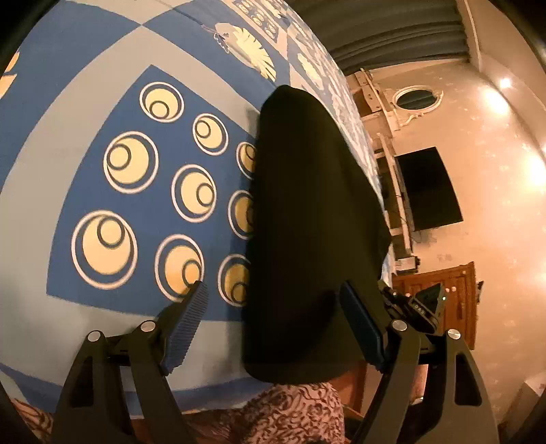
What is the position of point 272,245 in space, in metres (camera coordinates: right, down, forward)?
(0.000, 0.010, 0.137)

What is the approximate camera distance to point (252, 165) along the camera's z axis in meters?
0.176

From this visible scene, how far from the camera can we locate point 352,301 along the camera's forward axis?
98 millimetres

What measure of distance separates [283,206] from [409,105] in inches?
124.04

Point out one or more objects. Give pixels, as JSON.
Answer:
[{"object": "blue patterned bed sheet", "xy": [85, 191]}]

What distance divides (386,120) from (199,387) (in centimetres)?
262.2

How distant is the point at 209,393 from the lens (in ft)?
0.320

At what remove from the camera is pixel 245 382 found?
4.84 inches

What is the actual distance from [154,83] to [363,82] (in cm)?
299.3

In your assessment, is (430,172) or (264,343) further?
(430,172)

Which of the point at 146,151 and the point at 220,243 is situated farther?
the point at 220,243

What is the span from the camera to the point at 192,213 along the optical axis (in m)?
0.121

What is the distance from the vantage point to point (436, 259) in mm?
1428

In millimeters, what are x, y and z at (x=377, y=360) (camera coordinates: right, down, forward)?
(43, 53, 65)

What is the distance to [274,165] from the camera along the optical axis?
0.156 meters

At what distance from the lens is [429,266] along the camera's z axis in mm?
1453

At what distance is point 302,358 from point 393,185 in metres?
1.956

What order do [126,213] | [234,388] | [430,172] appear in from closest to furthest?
[126,213], [234,388], [430,172]
